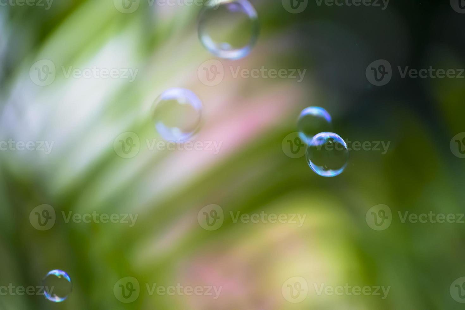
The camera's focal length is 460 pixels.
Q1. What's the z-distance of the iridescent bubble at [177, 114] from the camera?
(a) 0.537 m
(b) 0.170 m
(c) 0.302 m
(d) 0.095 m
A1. (c)

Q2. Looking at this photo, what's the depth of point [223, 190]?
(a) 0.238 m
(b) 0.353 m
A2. (b)

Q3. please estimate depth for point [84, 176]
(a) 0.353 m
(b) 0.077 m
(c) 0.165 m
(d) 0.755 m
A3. (a)

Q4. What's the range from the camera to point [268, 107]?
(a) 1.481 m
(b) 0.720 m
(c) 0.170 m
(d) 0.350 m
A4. (d)

